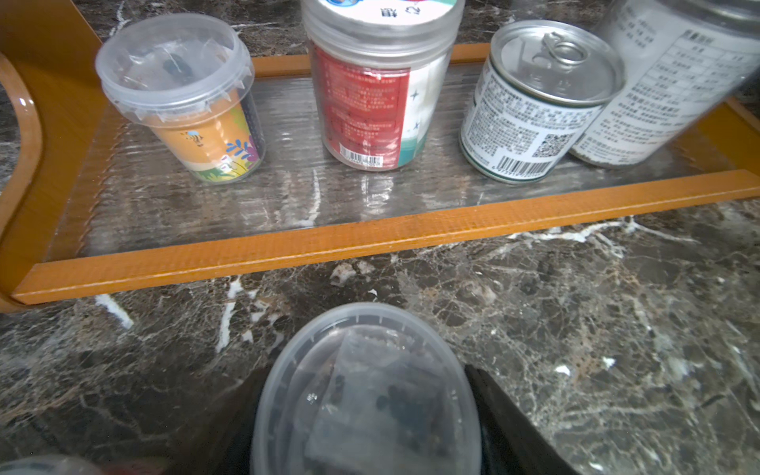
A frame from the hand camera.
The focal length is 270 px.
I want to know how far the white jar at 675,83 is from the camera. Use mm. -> Around 145 mm
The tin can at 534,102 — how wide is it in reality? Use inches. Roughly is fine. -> Around 3 in
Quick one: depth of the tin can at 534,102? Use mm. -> Around 144 mm
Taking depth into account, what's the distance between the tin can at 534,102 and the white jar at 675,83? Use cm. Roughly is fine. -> Around 8 cm
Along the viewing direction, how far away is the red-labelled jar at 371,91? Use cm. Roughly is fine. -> Around 14 cm
